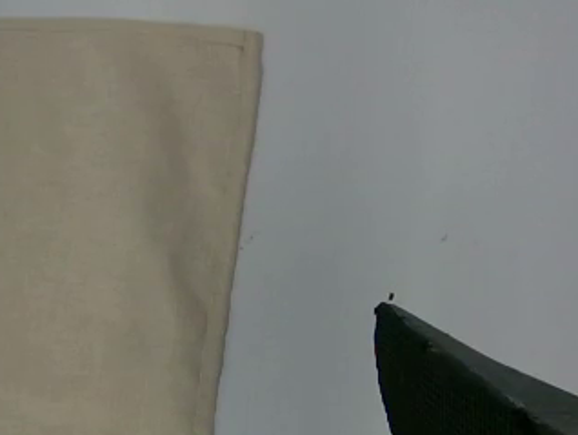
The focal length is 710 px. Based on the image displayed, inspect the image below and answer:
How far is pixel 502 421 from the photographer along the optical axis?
0.313 ft

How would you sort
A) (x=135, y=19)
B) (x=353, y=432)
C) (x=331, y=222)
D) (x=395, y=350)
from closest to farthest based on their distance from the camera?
(x=395, y=350) → (x=353, y=432) → (x=331, y=222) → (x=135, y=19)

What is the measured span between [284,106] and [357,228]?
8.7cm

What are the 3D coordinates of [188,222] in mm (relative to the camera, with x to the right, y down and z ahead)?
(-59, 3, 413)

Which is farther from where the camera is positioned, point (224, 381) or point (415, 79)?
point (415, 79)

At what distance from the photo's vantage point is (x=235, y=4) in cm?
45.7

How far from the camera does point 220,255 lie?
0.406 metres

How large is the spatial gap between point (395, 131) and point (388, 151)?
1.3cm

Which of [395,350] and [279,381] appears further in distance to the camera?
[279,381]

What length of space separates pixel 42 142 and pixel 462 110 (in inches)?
9.97

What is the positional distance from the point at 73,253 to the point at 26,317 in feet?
0.152

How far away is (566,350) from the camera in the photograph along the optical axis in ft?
1.254

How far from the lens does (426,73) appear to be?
1.423ft

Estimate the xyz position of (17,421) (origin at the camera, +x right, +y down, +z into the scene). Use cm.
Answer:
(-15.2, 11.5, 38.2)

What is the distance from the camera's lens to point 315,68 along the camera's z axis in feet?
1.441

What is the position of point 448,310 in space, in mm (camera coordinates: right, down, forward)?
(82, 49, 391)

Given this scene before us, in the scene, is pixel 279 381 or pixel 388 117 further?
pixel 388 117

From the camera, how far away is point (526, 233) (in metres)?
0.401

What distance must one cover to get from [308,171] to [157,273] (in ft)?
0.345

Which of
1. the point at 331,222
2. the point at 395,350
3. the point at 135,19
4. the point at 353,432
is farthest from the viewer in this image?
the point at 135,19

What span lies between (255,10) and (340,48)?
0.061 metres

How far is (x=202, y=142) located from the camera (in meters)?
0.427

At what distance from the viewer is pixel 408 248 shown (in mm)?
402
